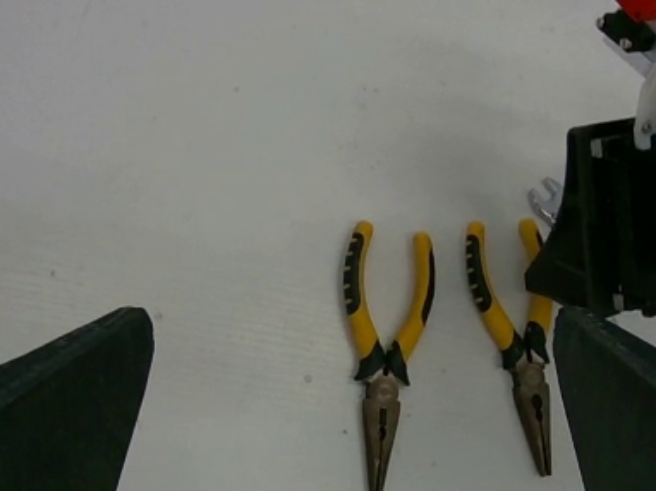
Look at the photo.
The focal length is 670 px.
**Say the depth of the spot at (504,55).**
48.4 cm

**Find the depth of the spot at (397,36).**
46.8 cm

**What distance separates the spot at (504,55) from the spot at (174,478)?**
35.8 cm

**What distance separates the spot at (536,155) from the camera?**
46.5 cm

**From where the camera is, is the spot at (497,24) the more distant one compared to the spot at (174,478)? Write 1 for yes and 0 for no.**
1

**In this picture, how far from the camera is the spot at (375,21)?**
46.8 cm

